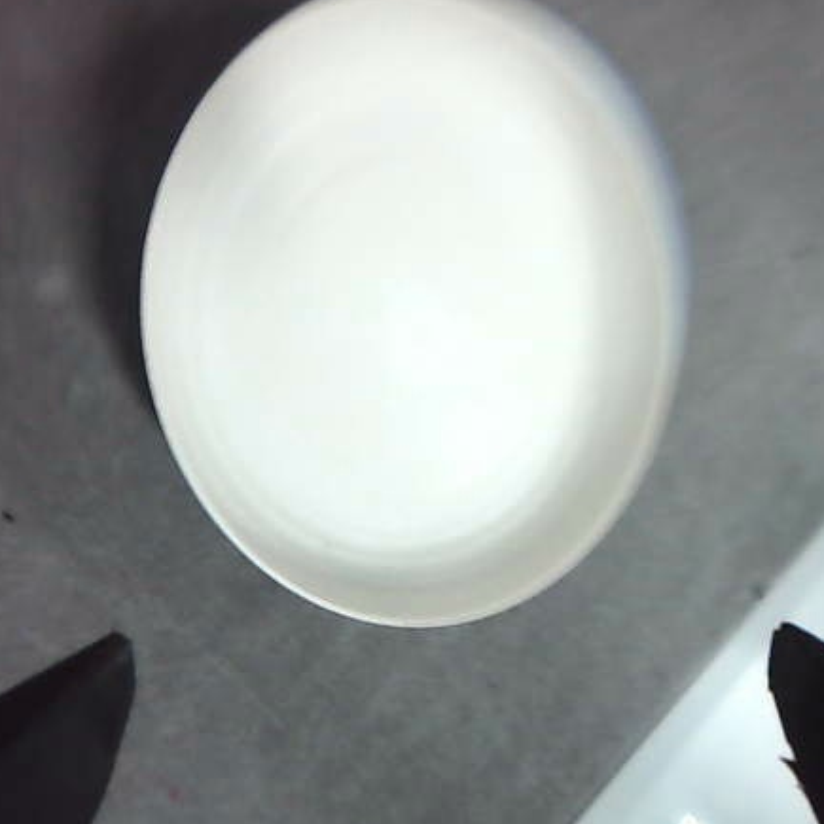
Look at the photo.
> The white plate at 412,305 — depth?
31.1 centimetres
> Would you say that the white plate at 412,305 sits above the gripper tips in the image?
yes
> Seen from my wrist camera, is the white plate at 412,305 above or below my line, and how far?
1.0 centimetres up
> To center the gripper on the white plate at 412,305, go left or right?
left
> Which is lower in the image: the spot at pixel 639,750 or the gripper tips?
the spot at pixel 639,750
